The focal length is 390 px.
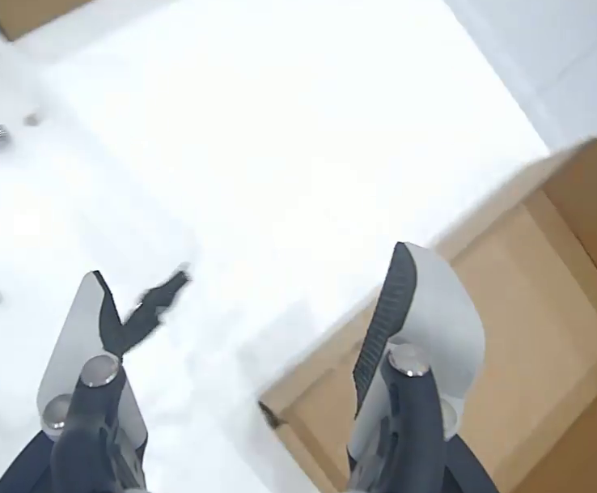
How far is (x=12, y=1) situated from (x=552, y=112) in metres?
1.372

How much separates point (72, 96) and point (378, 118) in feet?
0.806

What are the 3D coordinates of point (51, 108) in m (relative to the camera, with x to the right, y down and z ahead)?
(-0.184, -0.101, 0.266)

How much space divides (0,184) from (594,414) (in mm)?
508

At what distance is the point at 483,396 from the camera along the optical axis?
1.089ft

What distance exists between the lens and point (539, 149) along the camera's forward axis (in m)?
0.380

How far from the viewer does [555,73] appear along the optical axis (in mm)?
1216

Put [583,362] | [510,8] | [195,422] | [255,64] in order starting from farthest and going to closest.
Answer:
[510,8], [583,362], [255,64], [195,422]

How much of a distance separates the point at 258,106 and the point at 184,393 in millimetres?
226

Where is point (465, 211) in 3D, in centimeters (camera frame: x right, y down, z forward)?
(14.4, -2.8, 35.1)

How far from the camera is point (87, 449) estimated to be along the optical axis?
0.066 metres

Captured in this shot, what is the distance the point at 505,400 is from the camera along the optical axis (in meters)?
0.336

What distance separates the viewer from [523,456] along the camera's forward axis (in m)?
0.337

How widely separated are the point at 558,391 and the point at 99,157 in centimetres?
42.6

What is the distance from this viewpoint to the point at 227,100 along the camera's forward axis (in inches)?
11.97

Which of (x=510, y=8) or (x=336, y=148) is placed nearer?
(x=336, y=148)

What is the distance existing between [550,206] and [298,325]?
0.823ft

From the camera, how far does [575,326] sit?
1.179 feet

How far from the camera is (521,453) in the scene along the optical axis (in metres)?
0.337

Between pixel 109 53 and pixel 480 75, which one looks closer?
pixel 109 53

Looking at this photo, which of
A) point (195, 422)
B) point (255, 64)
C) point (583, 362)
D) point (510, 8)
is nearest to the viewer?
point (195, 422)

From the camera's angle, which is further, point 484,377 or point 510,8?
point 510,8

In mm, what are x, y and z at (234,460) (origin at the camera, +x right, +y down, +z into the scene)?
(-47, 155, 276)
